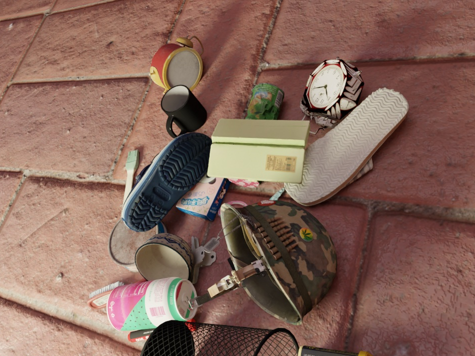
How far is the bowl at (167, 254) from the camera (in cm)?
90.8
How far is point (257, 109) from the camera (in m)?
0.927
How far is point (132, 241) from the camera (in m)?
0.977
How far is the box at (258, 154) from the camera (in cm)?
88.3
